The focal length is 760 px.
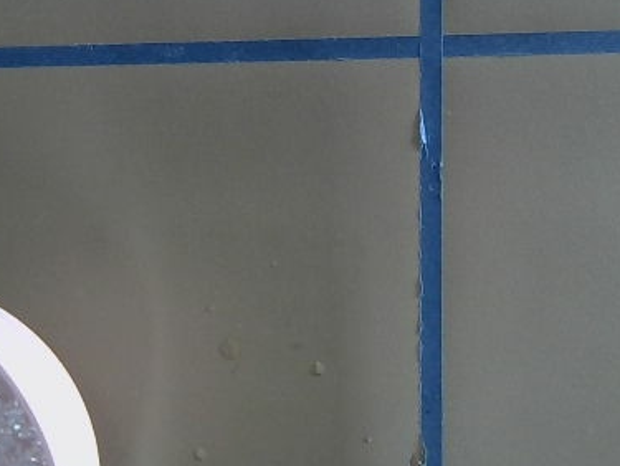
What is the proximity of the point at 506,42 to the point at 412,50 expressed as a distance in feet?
0.14

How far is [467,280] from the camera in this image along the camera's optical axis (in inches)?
13.86

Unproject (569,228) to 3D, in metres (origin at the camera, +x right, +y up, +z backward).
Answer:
(0.118, 0.002, -0.343)

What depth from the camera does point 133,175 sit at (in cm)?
37.3

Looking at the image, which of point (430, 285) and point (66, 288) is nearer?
point (430, 285)

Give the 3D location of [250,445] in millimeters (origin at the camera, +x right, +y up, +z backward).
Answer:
(-28, -101, -375)

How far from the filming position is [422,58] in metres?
0.35

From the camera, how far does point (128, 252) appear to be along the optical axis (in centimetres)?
37.7

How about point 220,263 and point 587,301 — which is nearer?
point 587,301

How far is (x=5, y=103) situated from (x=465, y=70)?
8.80 inches

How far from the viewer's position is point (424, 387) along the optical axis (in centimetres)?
36.0

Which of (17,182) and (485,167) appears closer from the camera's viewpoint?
(485,167)

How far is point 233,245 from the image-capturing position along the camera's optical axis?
14.49 inches

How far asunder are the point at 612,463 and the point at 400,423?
3.84 inches

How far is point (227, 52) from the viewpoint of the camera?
0.36 m

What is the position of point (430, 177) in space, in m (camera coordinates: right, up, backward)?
(0.056, 0.026, -0.351)

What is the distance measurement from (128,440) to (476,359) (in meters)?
0.17

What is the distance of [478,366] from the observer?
35.5cm

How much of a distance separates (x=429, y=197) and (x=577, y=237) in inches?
2.74

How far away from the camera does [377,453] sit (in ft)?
1.20

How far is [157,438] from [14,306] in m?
0.10
